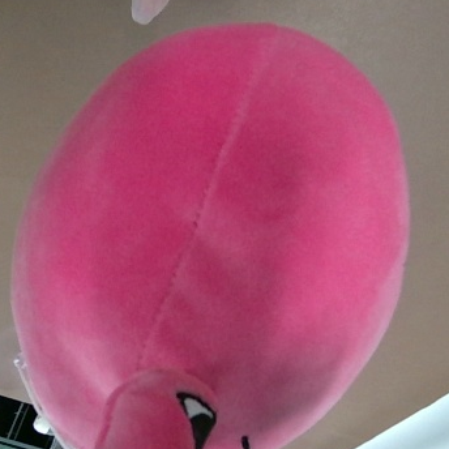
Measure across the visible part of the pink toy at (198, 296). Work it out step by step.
Real span ≈ 12.7 cm
Edges: (51, 159), (323, 413)
Span in the image = √((323 − 51)² + (413 − 159)²) = 372 px
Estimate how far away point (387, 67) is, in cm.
41.0
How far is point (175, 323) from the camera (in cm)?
14.3
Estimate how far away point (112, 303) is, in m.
0.146
